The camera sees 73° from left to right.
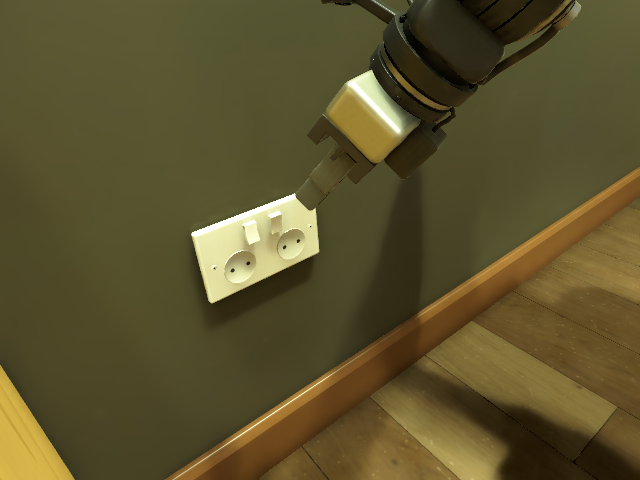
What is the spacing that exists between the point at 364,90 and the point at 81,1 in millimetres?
211

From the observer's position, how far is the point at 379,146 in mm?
260

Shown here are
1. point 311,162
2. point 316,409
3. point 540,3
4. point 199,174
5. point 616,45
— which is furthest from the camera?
point 616,45

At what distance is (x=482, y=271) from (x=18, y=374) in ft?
2.43

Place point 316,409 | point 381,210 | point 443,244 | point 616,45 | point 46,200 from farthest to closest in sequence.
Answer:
point 616,45 > point 443,244 > point 316,409 > point 381,210 > point 46,200

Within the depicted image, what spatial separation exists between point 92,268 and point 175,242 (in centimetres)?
7.4

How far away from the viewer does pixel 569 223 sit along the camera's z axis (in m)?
0.99

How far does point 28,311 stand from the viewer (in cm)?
35.4

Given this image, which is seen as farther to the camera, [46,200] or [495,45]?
[46,200]

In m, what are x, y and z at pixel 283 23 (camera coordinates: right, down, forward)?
(-0.034, -0.199, 0.394)

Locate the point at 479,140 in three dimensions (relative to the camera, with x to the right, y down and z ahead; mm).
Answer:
(246, -153, 662)

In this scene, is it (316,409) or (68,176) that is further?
(316,409)

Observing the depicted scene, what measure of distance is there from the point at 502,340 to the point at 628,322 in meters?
0.25

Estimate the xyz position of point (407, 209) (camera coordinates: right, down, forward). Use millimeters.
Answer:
(125, -44, 616)

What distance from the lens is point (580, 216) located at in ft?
3.33

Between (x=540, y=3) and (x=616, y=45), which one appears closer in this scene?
(x=540, y=3)

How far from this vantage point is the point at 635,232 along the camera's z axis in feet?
3.59

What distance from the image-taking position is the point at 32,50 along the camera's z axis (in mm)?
292

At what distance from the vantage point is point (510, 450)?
2.062ft

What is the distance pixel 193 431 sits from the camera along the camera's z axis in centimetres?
52.2

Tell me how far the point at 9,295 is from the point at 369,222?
0.40m

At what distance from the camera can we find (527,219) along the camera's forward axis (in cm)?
87.6

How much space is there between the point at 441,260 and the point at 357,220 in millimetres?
239
